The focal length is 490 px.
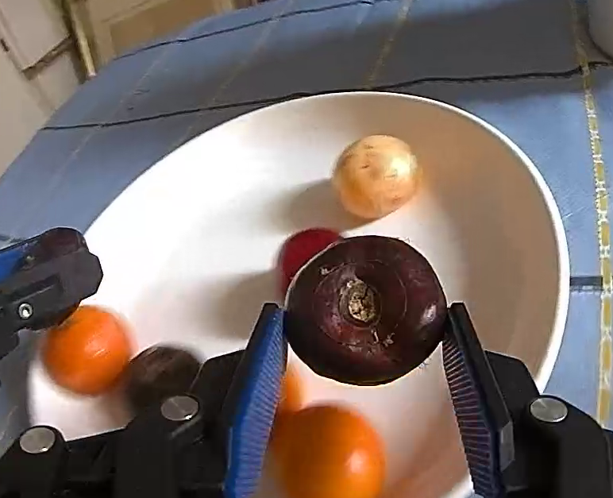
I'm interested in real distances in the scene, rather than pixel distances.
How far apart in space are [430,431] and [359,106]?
185mm

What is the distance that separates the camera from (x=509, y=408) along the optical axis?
7.8 cm

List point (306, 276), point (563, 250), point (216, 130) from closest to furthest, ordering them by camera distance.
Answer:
1. point (306, 276)
2. point (563, 250)
3. point (216, 130)

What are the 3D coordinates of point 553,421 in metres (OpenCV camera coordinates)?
(0.039, 0.030, 0.070)

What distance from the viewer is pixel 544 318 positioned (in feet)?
0.483

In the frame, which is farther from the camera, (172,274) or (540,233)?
(172,274)

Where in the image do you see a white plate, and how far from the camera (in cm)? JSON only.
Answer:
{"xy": [205, 193], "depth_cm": 29.7}

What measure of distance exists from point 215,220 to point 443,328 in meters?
0.194

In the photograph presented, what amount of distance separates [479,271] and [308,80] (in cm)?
25.0

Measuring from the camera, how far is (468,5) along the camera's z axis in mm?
376

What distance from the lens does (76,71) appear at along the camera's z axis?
1.393m

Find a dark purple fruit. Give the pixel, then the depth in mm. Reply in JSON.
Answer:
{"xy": [368, 308], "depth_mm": 122}

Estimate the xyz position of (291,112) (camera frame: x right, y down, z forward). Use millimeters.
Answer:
(-10, -83, 291)

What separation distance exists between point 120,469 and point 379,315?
75 mm

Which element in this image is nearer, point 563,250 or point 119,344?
point 563,250

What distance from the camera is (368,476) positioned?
138 mm

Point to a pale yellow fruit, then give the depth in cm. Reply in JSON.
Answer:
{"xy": [377, 175], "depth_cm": 22.4}

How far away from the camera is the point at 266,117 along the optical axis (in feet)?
0.969

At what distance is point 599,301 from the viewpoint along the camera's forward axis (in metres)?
0.175

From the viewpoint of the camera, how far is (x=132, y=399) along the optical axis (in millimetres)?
195
